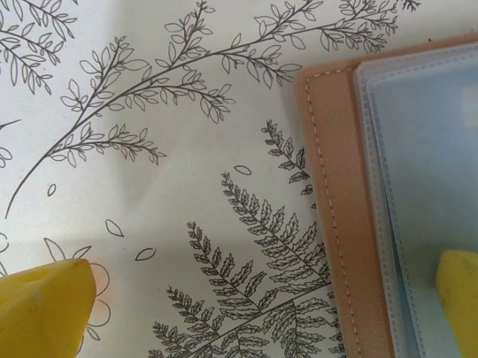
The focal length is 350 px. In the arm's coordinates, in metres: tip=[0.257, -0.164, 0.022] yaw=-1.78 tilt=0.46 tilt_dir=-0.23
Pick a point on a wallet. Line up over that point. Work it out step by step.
Wallet: at (381, 114)
Where the gripper would land: (264, 261)
Gap right in the image ≈ 0.032 m
Gap up in the image ≈ 0.043 m
Image right, in the arm's axes = (cos(yaw), sin(yaw)) = (cos(-1.78), sin(-1.78)) = (-0.208, -0.978)
Image up, in the arm's axes = (-sin(yaw), cos(yaw)) = (0.978, -0.208)
Move = gap right × image right + gap up × image up = 0.032 × (-0.208, -0.978) + 0.043 × (0.978, -0.208) = (0.035, -0.040) m
Target = tip + move = (0.257, -0.164) + (0.035, -0.040) = (0.292, -0.204) m
Distance to move = √(0.035² + (-0.040)²) = 0.053 m
Lined up before the move (within 0.02 m)? 0.053 ≥ 0.02, so no
